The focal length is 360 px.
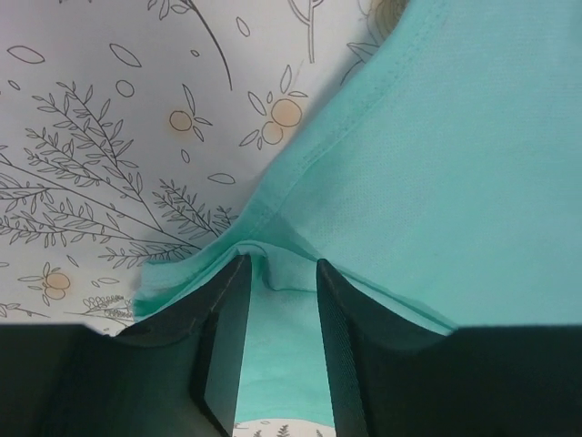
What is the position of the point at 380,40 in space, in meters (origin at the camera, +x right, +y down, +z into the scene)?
(0.037, -0.070, 0.137)

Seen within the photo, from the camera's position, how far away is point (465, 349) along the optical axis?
3.5 centimetres

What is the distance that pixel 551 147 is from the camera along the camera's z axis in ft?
0.56

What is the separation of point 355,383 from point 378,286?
133 millimetres

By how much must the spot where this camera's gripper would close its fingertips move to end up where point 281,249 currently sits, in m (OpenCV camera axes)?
(0.000, -0.005, 0.019)

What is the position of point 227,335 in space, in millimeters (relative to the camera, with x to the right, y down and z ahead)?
(-16, 33, 104)

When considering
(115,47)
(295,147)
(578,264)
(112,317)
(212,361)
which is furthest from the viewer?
(578,264)

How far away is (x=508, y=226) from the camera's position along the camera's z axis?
19.2 cm

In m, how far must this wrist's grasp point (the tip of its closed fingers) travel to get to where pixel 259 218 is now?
0.03

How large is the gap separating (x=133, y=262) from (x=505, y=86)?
18.4cm

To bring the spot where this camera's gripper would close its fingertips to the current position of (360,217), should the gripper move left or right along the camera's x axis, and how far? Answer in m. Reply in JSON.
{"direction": "right", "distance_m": 0.038}

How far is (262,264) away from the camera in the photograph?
0.551ft

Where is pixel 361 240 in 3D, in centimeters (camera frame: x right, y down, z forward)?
(3.9, 0.9, 17.9)

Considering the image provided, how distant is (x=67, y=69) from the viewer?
124 millimetres

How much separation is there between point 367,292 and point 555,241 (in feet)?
0.37

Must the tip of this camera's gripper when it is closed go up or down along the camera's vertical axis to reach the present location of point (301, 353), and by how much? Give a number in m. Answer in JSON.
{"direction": "down", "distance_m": 0.058}

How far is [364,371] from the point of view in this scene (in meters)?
0.06

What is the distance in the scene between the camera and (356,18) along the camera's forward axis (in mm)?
132

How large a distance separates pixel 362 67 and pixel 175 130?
0.255 feet

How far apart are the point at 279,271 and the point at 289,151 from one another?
58 mm

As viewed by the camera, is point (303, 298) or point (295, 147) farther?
point (303, 298)

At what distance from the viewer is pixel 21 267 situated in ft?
0.52

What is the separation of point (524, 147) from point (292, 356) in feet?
0.53

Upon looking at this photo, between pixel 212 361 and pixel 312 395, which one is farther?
pixel 312 395

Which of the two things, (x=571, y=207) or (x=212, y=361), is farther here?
(x=571, y=207)

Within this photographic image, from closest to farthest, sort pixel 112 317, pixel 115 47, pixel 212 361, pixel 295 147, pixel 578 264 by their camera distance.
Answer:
pixel 212 361 < pixel 115 47 < pixel 295 147 < pixel 112 317 < pixel 578 264

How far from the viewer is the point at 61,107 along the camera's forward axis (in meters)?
0.13
